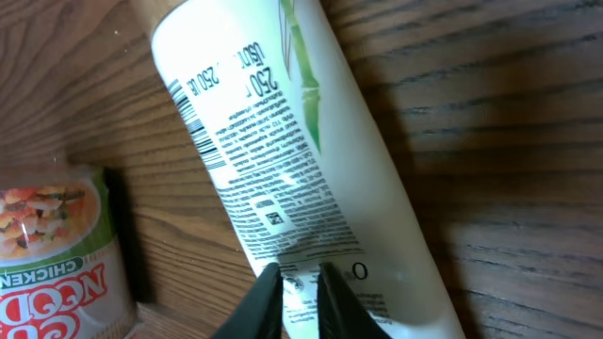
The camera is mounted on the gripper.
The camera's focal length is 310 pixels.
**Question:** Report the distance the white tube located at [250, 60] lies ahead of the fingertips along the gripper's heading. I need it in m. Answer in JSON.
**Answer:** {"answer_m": 0.021}

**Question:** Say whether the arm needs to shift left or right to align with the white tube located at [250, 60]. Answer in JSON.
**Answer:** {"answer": "left"}

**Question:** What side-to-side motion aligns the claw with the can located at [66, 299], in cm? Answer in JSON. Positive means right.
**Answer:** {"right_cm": -12.0}

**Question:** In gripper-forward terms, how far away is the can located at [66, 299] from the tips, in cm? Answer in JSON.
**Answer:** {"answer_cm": 4.1}

